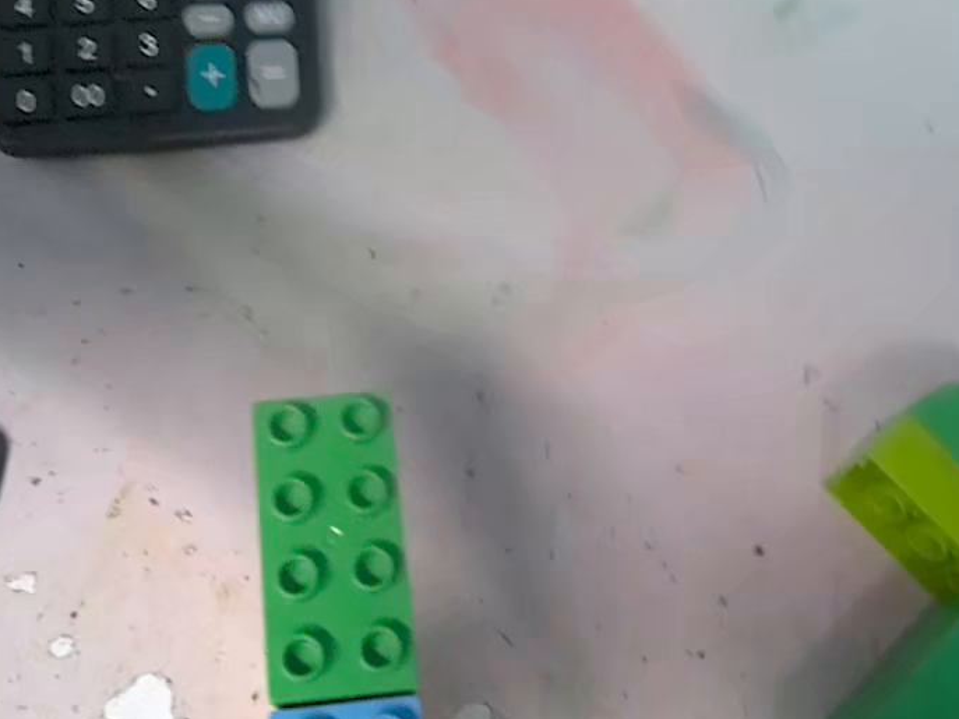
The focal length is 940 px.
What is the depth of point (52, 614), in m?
0.301
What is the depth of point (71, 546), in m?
0.308
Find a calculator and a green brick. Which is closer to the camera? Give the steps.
Calculator: pixel (152, 25), depth: about 34.7 cm
Green brick: pixel (330, 457), depth: about 21.4 cm
Compare the depths: 21.4 < 34.7
Closer: green brick
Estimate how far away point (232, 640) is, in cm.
30.0
